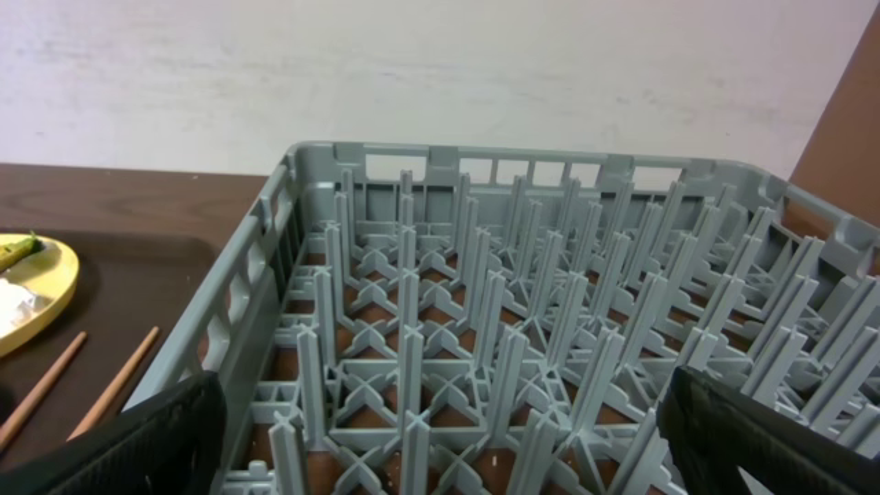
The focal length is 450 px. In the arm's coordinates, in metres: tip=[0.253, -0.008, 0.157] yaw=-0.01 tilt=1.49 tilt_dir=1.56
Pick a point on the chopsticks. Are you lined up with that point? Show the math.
Chopsticks: pixel (113, 389)
Where the gripper would land if it went straight down: below the picture
Offset right in the picture ≈ -0.201 m
Offset up in the picture ≈ 0.136 m
Picture right, in the arm's axes = (cos(yaw), sin(yaw)) = (cos(-0.01), sin(-0.01)) = (1.000, -0.010)
Picture up, in the arm's axes = (-sin(yaw), cos(yaw)) = (0.010, 1.000)
Move = offset right × picture right + offset up × picture up = -0.201 × (1.000, -0.010) + 0.136 × (0.010, 1.000) = (-0.200, 0.138) m
Goal = tip + move = (0.253, -0.008) + (-0.200, 0.138) = (0.053, 0.130) m
Length of the move = √((-0.200)² + 0.138²) = 0.243 m
Lined up (within 0.02 m)? 0.243 ≥ 0.02, so no
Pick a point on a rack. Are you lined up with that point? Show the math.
Rack: pixel (523, 316)
Where the gripper would land if it went straight down: below the picture
Offset right in the picture ≈ 0.078 m
Offset up in the picture ≈ 0.229 m
Picture right, in the arm's axes = (cos(yaw), sin(yaw)) = (cos(-0.01), sin(-0.01)) = (1.000, -0.010)
Picture up, in the arm's axes = (-sin(yaw), cos(yaw)) = (0.010, 1.000)
Move = offset right × picture right + offset up × picture up = 0.078 × (1.000, -0.010) + 0.229 × (0.010, 1.000) = (0.080, 0.228) m
Goal = tip + move = (0.253, -0.008) + (0.080, 0.228) = (0.333, 0.220) m
Length of the move = √(0.080² + 0.228²) = 0.242 m
Lined up (within 0.02 m)? 0.242 ≥ 0.02, so no
